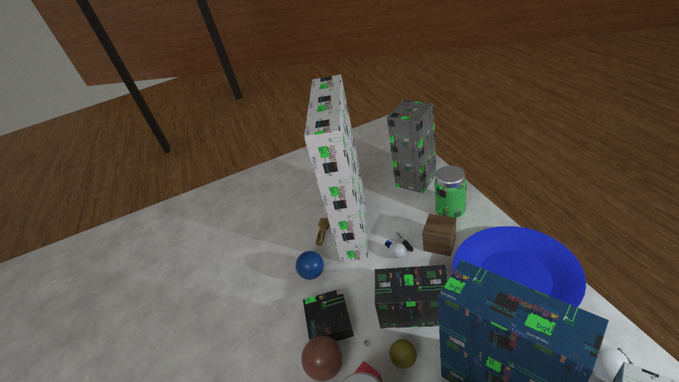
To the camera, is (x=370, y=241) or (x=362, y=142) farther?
(x=362, y=142)

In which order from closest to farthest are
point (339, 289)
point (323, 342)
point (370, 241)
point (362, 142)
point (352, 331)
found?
point (323, 342)
point (352, 331)
point (339, 289)
point (370, 241)
point (362, 142)

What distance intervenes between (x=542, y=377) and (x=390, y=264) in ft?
1.219

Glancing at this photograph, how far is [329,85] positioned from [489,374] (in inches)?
20.98

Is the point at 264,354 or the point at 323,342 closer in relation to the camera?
the point at 323,342

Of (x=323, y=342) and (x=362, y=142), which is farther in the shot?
(x=362, y=142)

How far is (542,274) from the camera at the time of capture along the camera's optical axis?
27.01 inches

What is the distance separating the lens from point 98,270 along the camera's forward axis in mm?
921

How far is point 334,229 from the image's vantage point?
0.736 m

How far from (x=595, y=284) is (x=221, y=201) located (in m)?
1.567

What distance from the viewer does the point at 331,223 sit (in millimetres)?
726

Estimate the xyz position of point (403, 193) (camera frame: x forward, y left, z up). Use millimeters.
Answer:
(921, -152, -6)

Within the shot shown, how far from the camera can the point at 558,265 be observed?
68.6 centimetres

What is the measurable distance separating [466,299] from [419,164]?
44.9 cm

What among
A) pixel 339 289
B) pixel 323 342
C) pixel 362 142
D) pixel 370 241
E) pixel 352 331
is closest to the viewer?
pixel 323 342

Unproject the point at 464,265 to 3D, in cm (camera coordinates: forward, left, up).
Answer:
(48.2, -15.6, -9.3)

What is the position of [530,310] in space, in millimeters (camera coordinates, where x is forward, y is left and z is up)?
(423, -208, -130)

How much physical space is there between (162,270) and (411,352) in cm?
59.0

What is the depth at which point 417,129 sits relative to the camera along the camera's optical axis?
79.8cm

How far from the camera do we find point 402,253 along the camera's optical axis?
0.760 m

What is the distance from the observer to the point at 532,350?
40.6 centimetres

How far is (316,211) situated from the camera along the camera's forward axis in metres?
0.931

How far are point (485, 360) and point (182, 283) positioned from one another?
0.633m
